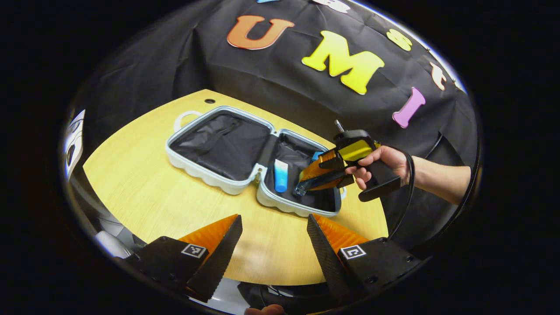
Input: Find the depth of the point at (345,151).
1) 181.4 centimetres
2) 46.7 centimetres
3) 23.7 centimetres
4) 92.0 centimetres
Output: 3
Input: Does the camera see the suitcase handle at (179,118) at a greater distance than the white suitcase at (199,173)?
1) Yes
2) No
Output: 1
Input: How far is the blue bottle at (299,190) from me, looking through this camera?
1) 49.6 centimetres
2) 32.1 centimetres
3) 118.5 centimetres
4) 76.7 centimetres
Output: 2
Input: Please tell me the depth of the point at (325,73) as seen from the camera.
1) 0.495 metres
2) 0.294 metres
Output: 1
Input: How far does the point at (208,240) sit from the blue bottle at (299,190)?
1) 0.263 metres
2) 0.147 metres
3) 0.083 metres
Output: 1
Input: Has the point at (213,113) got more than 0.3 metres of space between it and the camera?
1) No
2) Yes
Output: 2
